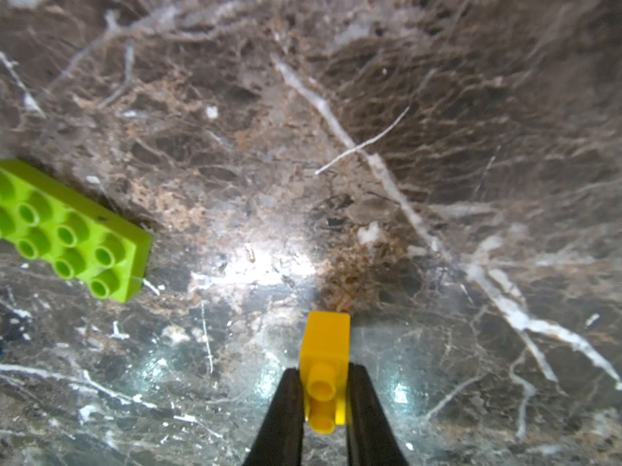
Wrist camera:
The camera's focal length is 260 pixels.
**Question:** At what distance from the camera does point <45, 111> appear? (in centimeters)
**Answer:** approx. 10.5 centimeters

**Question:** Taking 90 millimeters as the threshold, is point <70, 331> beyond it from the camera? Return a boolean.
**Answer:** true

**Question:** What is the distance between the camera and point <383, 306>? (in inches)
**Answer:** approx. 4.2 inches

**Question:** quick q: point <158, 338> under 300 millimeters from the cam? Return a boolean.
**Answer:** true

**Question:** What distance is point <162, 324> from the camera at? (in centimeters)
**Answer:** approx. 13.5 centimeters

